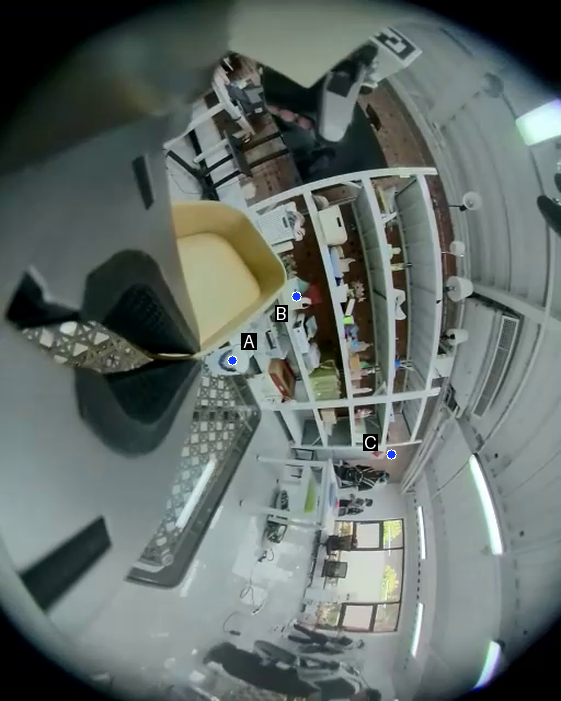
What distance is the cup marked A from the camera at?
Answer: 0.38 m
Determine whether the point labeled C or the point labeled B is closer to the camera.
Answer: the point labeled B
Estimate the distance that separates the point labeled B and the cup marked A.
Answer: 0.97 m
